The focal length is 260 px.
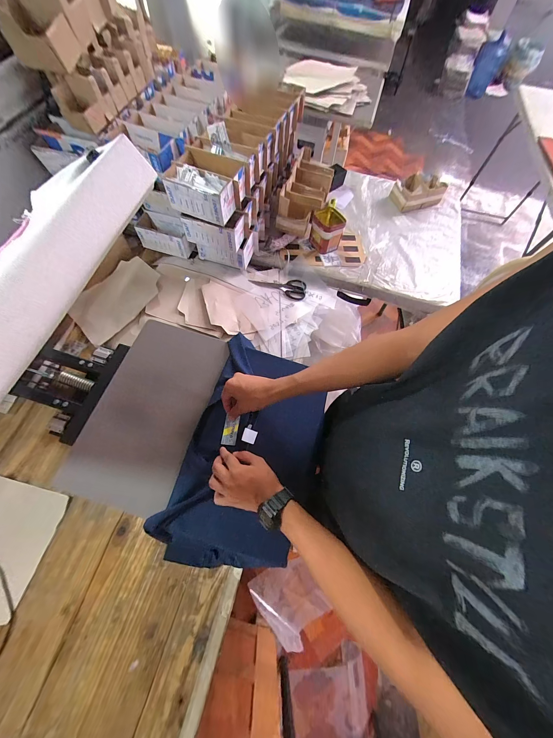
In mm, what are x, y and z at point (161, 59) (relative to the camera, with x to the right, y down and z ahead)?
(-387, -1043, 885)

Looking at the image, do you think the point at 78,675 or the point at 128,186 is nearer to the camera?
the point at 128,186

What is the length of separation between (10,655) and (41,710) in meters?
0.109

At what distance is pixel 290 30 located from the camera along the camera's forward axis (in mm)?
1303

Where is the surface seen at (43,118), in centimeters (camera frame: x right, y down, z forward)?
(-61.5, -65.8, 69.4)

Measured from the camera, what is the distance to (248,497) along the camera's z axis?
421 millimetres

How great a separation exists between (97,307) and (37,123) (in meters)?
0.474

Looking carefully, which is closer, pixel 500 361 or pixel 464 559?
pixel 464 559

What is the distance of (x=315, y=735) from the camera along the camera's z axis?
89.1 cm

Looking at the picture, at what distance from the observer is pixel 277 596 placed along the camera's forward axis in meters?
1.072

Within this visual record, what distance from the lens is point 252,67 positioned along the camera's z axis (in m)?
1.385

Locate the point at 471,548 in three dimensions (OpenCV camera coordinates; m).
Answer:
(0.131, 0.121, 0.168)

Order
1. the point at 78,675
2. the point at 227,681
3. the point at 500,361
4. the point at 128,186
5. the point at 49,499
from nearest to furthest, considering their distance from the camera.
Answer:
the point at 500,361 → the point at 128,186 → the point at 78,675 → the point at 49,499 → the point at 227,681

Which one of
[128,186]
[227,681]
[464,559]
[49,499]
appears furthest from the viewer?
[227,681]

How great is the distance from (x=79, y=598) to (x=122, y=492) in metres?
0.251

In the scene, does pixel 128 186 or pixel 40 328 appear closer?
pixel 40 328

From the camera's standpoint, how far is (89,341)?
0.730 m

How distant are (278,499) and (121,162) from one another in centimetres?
46.3

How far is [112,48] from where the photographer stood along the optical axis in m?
0.702

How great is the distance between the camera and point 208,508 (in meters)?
0.482

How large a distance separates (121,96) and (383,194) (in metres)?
0.923

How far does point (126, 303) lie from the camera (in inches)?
29.85

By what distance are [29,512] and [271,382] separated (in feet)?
2.045
